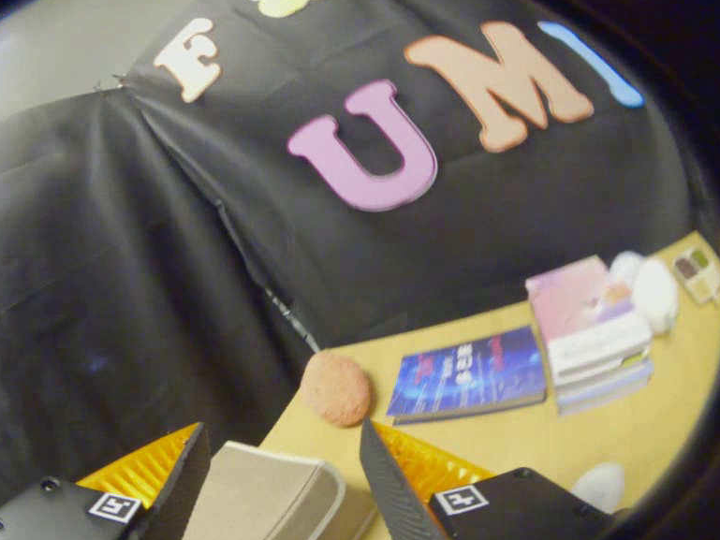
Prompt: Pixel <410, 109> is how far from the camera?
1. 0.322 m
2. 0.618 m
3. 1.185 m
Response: 2.

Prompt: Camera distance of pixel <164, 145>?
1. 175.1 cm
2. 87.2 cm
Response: 2.

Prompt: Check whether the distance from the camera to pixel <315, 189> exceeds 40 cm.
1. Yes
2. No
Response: 1.

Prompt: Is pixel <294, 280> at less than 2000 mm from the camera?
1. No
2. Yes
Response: 2.

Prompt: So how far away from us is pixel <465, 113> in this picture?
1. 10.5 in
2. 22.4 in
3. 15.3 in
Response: 2.

